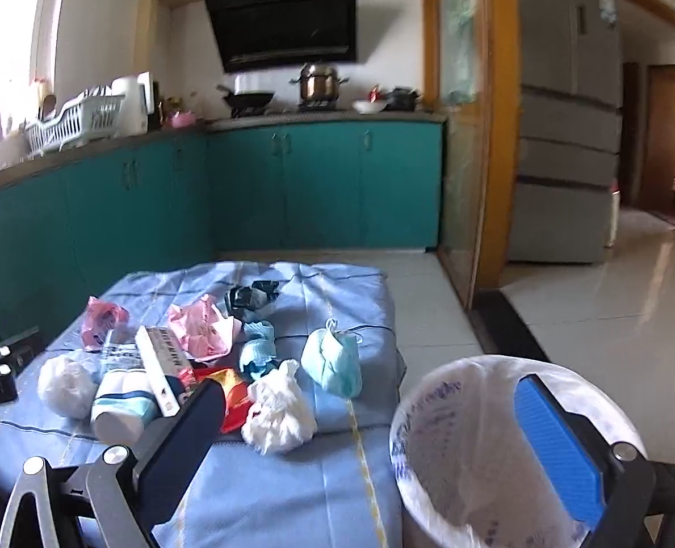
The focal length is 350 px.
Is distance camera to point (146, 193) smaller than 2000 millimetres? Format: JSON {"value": true}
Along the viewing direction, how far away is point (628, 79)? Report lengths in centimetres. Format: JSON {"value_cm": 277.9}
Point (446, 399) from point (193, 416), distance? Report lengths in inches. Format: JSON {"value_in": 14.3}
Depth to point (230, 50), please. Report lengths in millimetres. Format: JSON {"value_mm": 1877}
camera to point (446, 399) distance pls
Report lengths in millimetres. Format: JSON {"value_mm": 391}
